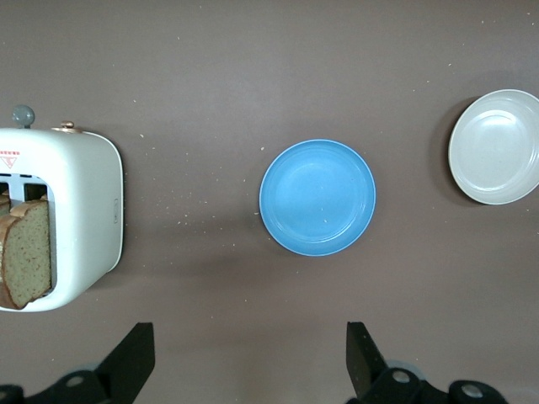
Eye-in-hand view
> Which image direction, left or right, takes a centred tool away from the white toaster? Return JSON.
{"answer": "right"}
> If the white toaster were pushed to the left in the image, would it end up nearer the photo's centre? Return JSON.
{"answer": "no"}
